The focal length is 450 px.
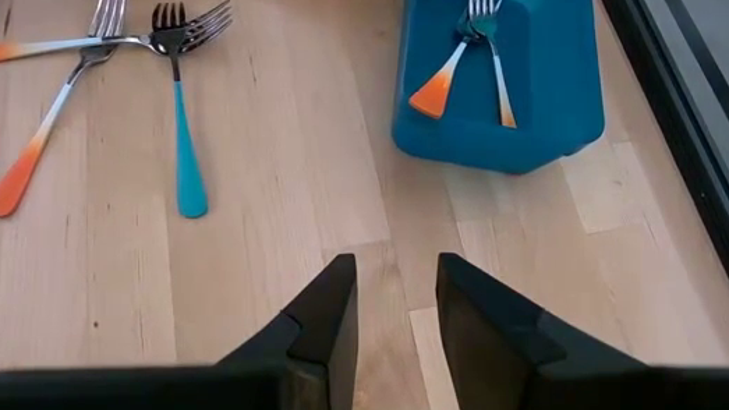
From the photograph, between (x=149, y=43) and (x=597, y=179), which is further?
(x=597, y=179)

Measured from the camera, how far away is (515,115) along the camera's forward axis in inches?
13.74

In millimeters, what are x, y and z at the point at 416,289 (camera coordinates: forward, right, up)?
(292, 33, -54)

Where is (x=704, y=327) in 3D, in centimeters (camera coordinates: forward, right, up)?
(31.6, 23.5, -8.4)

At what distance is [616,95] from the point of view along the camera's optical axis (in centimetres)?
37.6

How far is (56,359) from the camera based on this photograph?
0.797ft

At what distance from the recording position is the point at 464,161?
31.6 centimetres

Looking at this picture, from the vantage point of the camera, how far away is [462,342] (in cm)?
8.7

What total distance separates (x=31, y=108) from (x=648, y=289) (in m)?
0.437

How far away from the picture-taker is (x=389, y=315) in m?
0.283

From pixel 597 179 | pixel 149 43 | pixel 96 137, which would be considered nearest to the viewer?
pixel 96 137

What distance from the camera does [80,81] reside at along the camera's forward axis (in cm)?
30.3

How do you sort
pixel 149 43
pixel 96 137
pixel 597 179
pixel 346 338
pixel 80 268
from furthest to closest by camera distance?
pixel 597 179
pixel 149 43
pixel 96 137
pixel 80 268
pixel 346 338

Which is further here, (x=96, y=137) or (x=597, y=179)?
(x=597, y=179)

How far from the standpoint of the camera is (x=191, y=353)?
0.840 feet

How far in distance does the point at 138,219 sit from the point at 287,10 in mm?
195

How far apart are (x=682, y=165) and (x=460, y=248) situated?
0.200 metres

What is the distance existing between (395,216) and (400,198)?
0.046ft

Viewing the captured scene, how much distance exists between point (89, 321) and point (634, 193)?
0.380 meters

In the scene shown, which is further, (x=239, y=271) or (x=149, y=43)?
(x=149, y=43)

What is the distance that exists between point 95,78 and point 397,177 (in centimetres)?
21.9

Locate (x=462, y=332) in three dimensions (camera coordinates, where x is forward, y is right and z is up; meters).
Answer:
(0.087, 0.019, -0.025)

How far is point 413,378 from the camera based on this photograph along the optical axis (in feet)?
0.893
